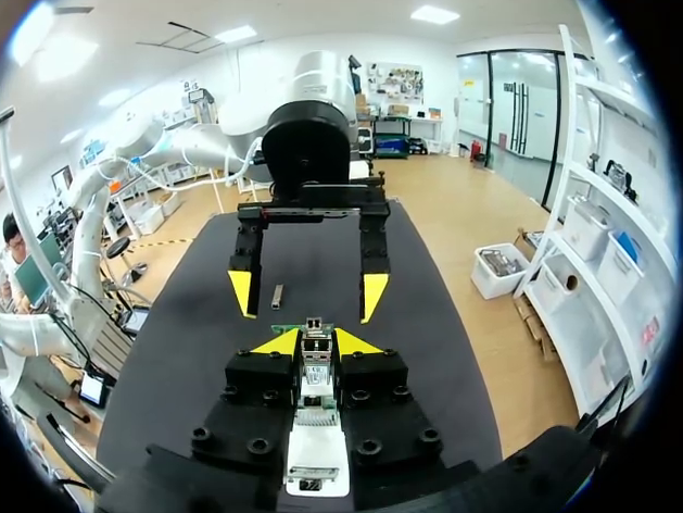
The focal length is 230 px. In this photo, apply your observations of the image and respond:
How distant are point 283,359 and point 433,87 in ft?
15.16

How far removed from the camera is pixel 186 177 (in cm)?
357.2

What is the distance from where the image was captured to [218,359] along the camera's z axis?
33.4 cm

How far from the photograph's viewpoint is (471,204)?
2.23 metres

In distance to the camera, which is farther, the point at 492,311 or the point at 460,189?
the point at 460,189

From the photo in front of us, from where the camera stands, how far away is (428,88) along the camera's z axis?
308.7cm

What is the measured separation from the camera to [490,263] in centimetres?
126.3

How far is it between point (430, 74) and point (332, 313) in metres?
4.47

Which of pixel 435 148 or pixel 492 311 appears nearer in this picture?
pixel 492 311

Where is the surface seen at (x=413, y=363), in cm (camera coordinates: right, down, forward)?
(11.4, 16.8, 32.1)

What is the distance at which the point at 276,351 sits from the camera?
8.4cm

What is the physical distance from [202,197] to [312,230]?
125.16 inches

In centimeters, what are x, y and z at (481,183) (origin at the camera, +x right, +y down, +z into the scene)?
(201.0, -101.5, 271.0)

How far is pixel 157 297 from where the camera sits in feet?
1.47

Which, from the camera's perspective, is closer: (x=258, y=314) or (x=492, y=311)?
(x=258, y=314)

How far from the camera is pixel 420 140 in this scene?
3.68 m

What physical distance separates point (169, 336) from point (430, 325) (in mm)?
516

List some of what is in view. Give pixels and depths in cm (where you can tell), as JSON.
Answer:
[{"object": "holder", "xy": [317, 451]}, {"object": "small bar", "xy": [277, 296], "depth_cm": 44.0}]
